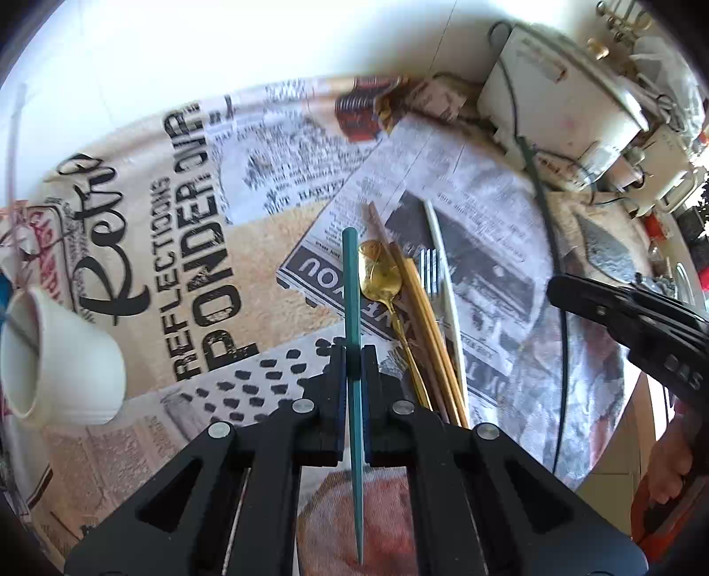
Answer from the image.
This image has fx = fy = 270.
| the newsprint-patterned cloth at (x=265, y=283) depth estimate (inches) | 7.9 |
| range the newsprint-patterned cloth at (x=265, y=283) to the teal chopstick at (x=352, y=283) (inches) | 4.0 |
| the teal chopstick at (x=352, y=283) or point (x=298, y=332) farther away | point (x=298, y=332) |
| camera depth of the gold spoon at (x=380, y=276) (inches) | 8.4 |
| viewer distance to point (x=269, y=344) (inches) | 7.2 |
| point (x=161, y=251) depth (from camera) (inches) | 7.7 |
